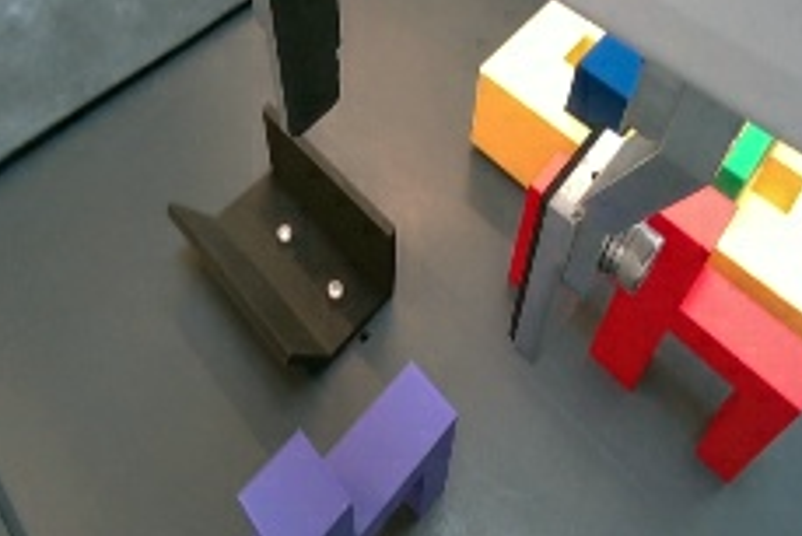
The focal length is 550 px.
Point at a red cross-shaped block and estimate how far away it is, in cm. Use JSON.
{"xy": [698, 327], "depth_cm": 27.4}
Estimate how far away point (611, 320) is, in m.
0.318
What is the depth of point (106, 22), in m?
0.437
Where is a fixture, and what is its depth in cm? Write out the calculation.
Location: (288, 257)
Opposite edges: (240, 197), (367, 323)
Size in pixels = √((367 − 240)² + (323 − 197)²) = 179 px
Actual size ≈ 12.1 cm
Distance from the camera = focal length × actual size / size in pixels = 550 × 12.1 / 179 = 37.2 cm
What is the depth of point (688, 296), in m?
0.281
